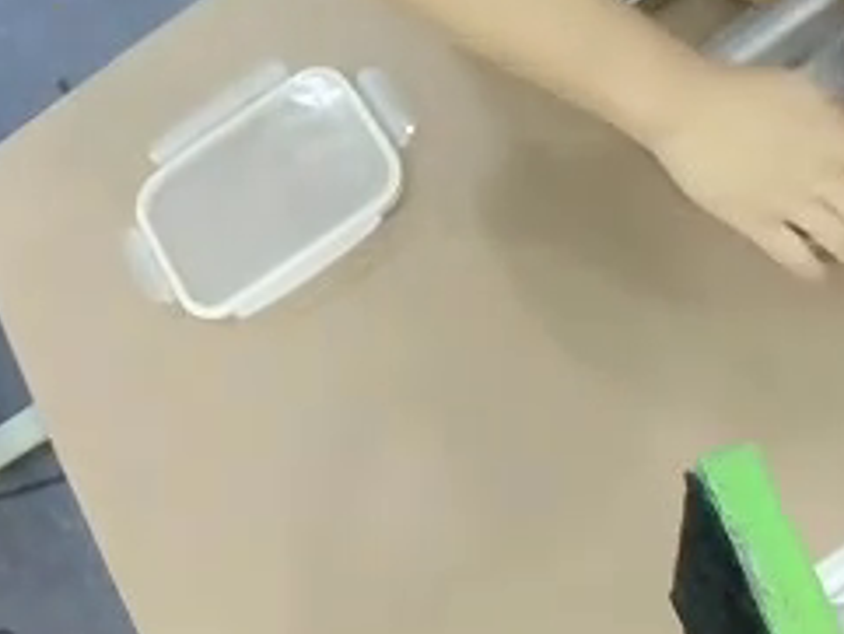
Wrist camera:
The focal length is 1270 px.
Query: How long do you think the lid seen at (281, 176) is?
Result: 22.2 cm
Query: Depth reading at the lid seen at (281, 176)?
Result: 91.3 cm
